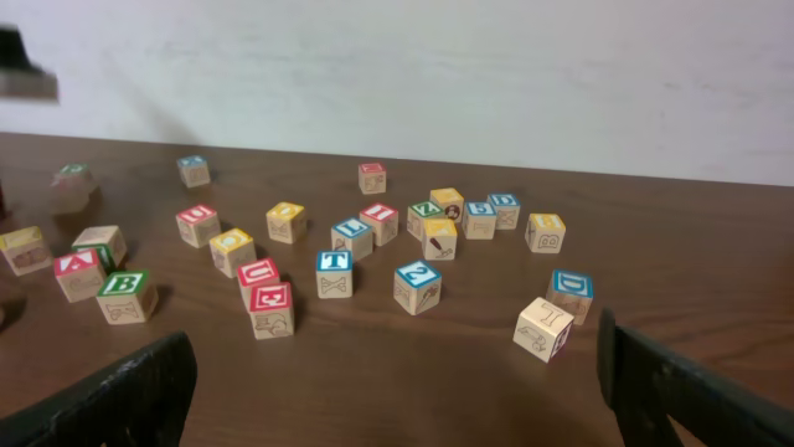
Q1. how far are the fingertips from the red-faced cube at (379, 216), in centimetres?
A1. 32.3 centimetres

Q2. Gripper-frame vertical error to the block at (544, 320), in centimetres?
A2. 12.0 centimetres down

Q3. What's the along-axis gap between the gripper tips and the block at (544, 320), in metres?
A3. 0.170 metres

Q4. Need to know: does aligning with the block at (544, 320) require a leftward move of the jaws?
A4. No

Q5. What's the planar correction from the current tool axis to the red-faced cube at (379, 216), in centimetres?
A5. 1.7 centimetres left; 9.6 centimetres down

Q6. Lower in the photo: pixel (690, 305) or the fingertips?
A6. The fingertips

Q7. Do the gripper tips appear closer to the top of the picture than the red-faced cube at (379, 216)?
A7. No

